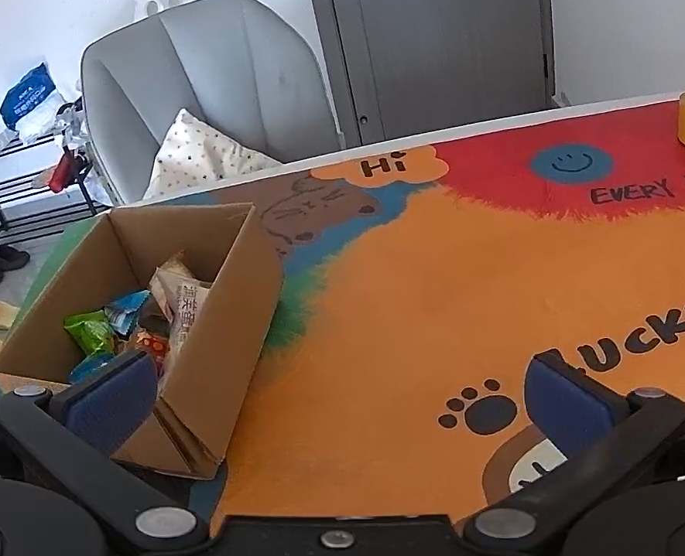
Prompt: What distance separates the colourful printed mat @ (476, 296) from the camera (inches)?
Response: About 18.4 inches.

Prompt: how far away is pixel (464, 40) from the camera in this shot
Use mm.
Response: About 1949 millimetres.

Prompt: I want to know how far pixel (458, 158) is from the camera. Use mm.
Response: About 643 millimetres.

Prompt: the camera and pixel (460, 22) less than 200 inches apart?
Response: Yes.

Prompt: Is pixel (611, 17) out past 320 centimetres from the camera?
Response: No.

